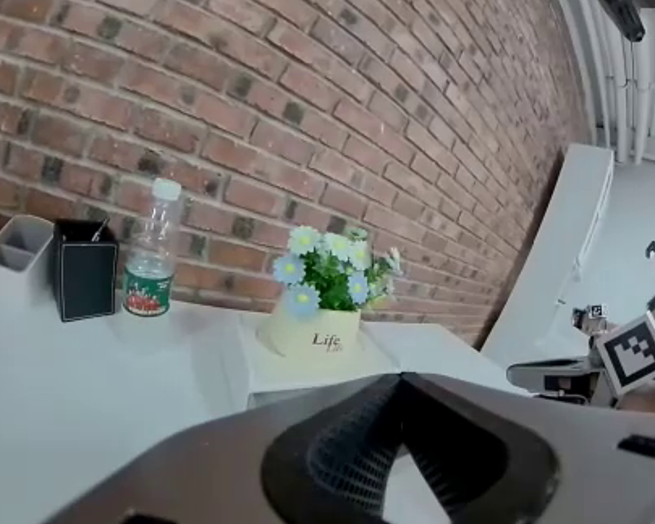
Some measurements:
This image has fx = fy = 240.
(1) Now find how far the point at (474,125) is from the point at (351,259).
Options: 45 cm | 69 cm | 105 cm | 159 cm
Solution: 69 cm
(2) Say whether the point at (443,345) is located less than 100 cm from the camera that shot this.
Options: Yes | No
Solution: Yes
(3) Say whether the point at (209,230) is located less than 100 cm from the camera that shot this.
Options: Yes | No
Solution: Yes
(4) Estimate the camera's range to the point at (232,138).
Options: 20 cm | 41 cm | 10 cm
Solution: 41 cm
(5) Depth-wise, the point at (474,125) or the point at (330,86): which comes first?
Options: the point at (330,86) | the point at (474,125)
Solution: the point at (330,86)
